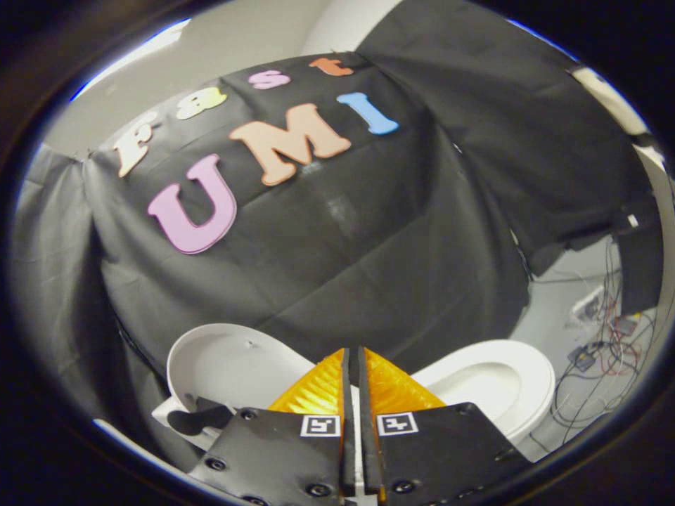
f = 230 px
From the camera's point of view, is the white toilet lid near <230, 365> more than 200 millimetres away? Write 1 for yes and 0 for no.
=> 1
What's the as-the-crow-flies distance from the white toilet lid near <230, 365> to point <240, 206>, in millimeters? Roughly is fine. Digits only.
=> 514
Which one's further back, point <508, 375> or point <316, 343>?
=> point <316, 343>
How far does point <422, 230> lie from the point of view of this shot, in millimeters? Roughly is fine. Digits only.
=> 763
Depth of point <406, 213> from the viewer, in millimeters? Roughly is fine. Digits only.
=> 754
Can you tell how far point <240, 206> is from the camera, in millimeters? Roughly is fine. Digits only.
=> 653
please estimate depth for point <298, 112>
(Unit: millimeters) Roughly is fine. Digits only.
=> 669
